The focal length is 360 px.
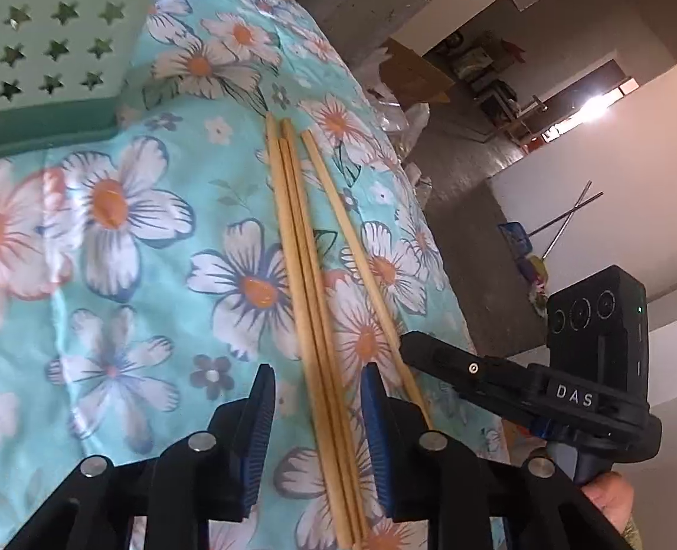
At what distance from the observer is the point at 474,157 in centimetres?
249.2

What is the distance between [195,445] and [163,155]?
0.13 metres

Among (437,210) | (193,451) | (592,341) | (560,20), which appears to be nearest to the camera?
(193,451)

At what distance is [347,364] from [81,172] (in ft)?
0.49

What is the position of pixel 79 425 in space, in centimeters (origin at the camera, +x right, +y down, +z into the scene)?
(-8.5, 5.0, 9.0)

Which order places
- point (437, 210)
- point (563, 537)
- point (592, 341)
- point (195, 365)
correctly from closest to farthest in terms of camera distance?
point (563, 537) < point (195, 365) < point (592, 341) < point (437, 210)

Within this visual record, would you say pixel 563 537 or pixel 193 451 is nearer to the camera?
pixel 563 537

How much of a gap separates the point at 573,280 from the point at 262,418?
2419 millimetres

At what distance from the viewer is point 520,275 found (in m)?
2.13

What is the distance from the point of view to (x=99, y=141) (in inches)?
5.01

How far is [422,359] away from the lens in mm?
185

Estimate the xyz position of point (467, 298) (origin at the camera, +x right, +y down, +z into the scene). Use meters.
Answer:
(0.558, 0.097, 1.496)

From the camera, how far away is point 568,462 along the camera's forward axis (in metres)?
0.17

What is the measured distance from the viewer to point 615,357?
0.548 feet

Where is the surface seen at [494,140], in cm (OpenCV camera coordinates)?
(162.4, -139.5, 332.5)

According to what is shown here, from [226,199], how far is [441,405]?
170 mm

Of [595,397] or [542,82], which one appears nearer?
[595,397]

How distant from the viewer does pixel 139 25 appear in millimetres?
99

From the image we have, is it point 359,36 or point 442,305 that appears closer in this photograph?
point 442,305

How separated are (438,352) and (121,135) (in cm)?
19.0

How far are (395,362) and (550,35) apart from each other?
4906 mm

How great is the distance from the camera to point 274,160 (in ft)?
0.63

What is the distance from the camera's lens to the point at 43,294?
95 mm
